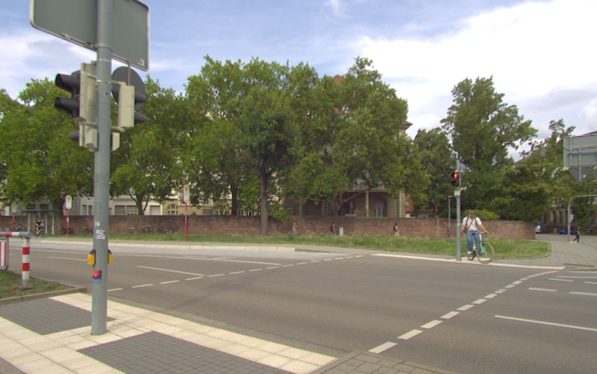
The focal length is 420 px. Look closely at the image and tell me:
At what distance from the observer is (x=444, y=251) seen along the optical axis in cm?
1951

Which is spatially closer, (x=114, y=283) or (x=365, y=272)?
(x=114, y=283)

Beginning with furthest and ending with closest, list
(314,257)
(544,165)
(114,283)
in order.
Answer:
(544,165), (314,257), (114,283)

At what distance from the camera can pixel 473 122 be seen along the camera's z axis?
60416 mm

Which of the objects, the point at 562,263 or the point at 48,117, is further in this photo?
the point at 48,117

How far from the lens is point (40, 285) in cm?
830

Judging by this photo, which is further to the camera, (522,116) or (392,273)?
(522,116)

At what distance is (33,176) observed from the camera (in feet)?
140

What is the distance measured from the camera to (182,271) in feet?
38.3

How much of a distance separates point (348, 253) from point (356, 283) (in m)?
8.19

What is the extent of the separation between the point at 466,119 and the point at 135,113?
6143cm

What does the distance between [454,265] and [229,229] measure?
35.0 meters

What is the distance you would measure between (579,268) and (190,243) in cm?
1998

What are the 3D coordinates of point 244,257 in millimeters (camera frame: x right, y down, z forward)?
(-2194, 2755, 16901)

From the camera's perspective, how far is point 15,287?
822 cm

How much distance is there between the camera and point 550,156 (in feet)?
196

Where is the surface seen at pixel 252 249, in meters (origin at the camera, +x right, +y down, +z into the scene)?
(-2.18, 2.87, 19.87)

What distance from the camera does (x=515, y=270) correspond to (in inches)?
507

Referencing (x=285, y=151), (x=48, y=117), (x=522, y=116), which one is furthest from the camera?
(x=522, y=116)

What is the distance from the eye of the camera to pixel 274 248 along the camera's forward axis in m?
19.1

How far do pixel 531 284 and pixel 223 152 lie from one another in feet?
115

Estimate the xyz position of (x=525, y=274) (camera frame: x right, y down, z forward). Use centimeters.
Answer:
(587, 222, 1134)

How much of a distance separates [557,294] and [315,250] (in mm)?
11362
